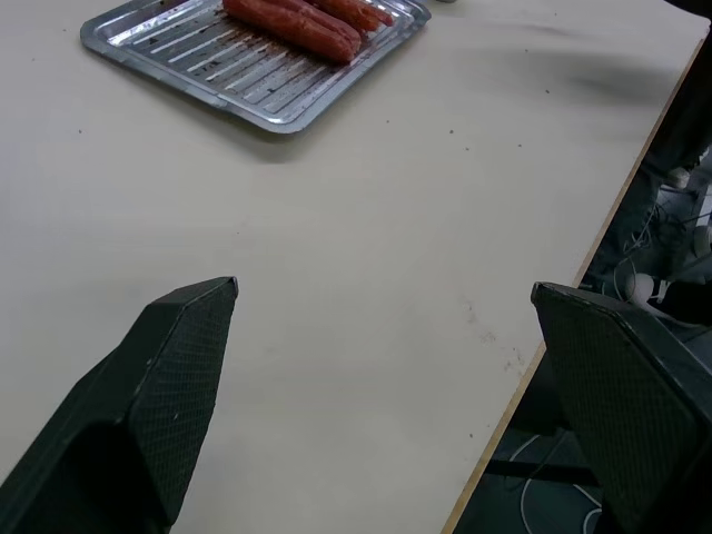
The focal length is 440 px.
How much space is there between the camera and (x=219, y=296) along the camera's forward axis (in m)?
0.090

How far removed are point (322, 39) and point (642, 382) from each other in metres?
0.258

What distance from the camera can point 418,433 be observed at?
0.153 m

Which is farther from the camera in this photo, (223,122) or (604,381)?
(223,122)

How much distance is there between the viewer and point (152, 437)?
0.061 m

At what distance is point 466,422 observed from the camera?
160 millimetres

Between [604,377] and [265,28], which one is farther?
[265,28]

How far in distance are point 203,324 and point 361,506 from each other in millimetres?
90

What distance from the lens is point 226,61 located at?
0.246 meters

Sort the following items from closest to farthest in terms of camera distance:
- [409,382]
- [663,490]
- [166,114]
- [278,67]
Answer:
[663,490]
[409,382]
[166,114]
[278,67]

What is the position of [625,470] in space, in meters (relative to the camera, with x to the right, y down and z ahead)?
(0.043, 0.032, 0.067)

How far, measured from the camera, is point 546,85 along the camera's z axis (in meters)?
0.321

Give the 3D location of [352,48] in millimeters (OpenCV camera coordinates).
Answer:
(-1, -136, 265)

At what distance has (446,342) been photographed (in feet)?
0.580

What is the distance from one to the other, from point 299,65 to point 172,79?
7.5 centimetres

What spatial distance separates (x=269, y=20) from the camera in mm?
264

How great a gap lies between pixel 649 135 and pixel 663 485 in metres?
0.332

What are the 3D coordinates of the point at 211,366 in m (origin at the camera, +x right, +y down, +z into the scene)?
(-0.028, 0.019, 0.086)

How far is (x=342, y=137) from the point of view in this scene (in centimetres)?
23.5

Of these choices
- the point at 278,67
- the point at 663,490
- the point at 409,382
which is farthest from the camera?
the point at 278,67

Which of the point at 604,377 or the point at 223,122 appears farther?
the point at 223,122

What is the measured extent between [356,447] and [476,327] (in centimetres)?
7.4

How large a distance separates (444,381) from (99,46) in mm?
246
